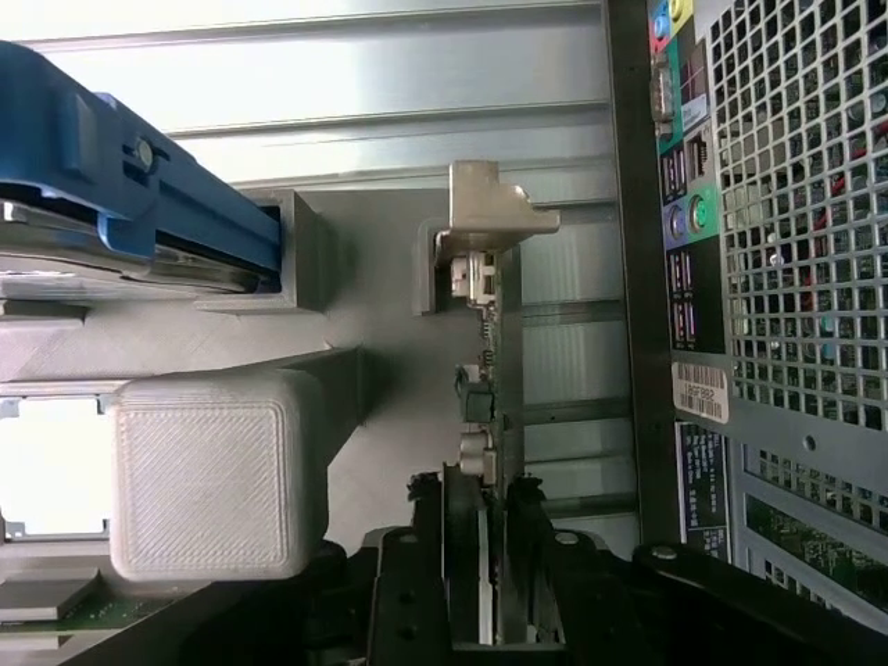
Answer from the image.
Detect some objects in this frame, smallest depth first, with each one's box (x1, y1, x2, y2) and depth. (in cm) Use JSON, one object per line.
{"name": "white plastic block", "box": [111, 369, 329, 581], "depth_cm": 7.3}
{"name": "green circuit board", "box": [0, 591, 172, 635], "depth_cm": 19.8}

